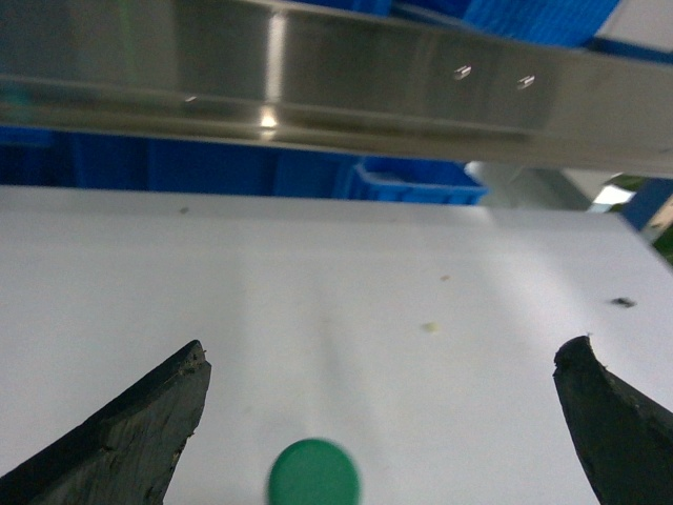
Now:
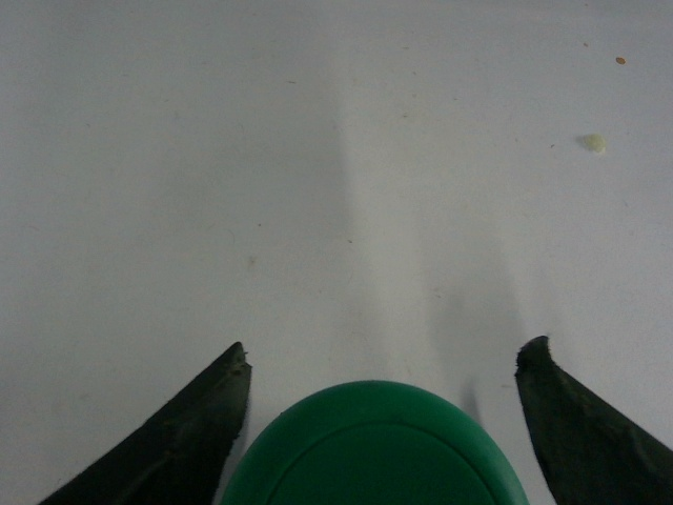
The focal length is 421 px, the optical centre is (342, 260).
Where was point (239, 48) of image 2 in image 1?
[235, 286]
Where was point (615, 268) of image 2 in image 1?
[443, 397]
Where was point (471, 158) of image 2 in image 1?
[364, 341]
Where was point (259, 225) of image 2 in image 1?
[250, 386]
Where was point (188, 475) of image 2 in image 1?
on the gripper
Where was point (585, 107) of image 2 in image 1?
[426, 307]
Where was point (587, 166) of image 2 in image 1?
[427, 341]
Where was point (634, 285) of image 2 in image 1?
[453, 406]
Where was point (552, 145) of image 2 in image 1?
[408, 330]
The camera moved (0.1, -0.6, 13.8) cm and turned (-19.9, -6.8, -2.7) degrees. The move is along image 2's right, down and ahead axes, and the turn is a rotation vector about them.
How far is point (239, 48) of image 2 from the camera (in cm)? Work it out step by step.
Match in image 1: (235, 286)
Lens distortion: small
With the camera's turn undone = (235, 286) rotated by (19.9, 6.8, 2.7) degrees = (286, 133)
Disparity in y = 133 - 48 = 85 px
Pixels from centre = 133 - 260 = -127 px
Depth = (focal length · move down - pixels from centre · move ahead) / disparity = (421 · (-0.6) - (-127) · 13.8) / 85 = (-252.6 - (-1752.6)) / 85 = 1500 / 85 = 17.6 cm
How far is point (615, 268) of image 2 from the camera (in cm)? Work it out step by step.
Match in image 1: (443, 397)
Lens distortion: small
With the camera's turn undone = (443, 397) rotated by (19.9, 6.8, 2.7) degrees = (488, 254)
Disparity in x = 488 - 615 = -127 px
Pixels from centre = 488 - 342 = 146 px
Depth = (focal length · move right - pixels from centre · move ahead) / disparity = (421 · 0.1 - 146 · 13.8) / (-127) = (42.1 - 2014.8) / (-127) = -1972.7 / (-127) = 15.5 cm
